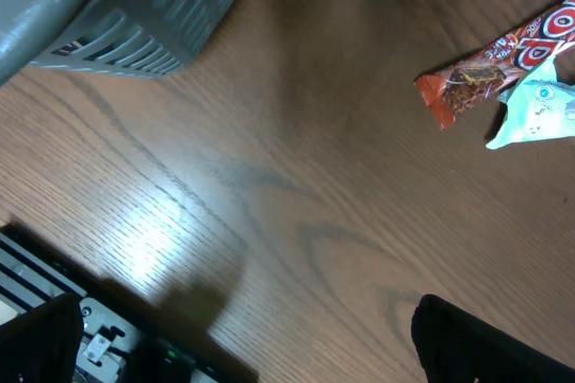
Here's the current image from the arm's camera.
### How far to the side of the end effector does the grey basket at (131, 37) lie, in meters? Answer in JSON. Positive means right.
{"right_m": -0.048}

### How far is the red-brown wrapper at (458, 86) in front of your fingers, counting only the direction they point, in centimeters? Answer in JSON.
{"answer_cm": 24.5}

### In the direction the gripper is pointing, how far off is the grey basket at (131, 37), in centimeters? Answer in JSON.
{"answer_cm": 8.7}

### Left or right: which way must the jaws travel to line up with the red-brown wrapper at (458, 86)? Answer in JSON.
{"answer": "right"}

